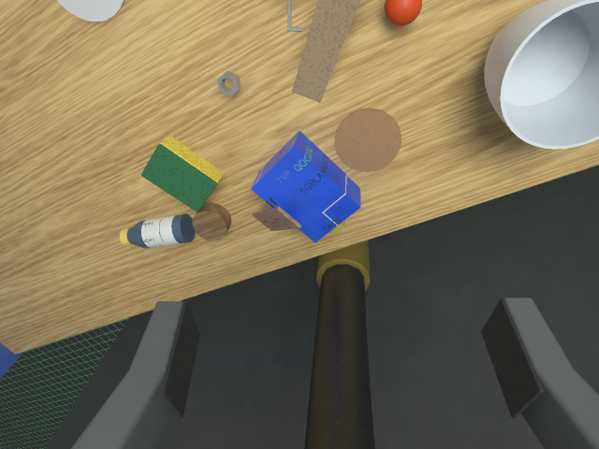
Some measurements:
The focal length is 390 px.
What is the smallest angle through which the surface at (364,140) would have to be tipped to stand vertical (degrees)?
approx. 90°
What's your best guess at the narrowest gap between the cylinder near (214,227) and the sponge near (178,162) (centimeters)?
approx. 0.8 cm
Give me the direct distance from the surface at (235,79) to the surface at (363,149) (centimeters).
approx. 19.3 cm
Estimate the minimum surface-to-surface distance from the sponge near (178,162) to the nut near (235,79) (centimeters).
approx. 10.6 cm
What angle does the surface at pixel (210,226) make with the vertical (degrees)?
approx. 90°
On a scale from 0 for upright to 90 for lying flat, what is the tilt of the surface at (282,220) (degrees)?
approx. 49°
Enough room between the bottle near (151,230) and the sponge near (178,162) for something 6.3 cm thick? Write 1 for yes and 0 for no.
0
